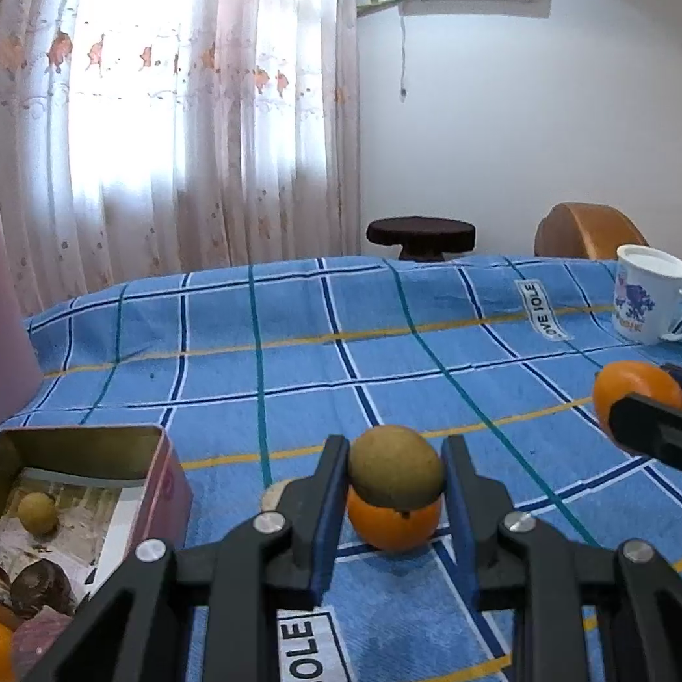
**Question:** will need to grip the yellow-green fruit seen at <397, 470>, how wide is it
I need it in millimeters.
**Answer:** 26 millimeters

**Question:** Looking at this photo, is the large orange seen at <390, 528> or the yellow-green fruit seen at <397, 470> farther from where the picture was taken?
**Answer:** the large orange

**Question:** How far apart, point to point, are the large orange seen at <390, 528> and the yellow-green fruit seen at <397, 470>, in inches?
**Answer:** 3.1 inches

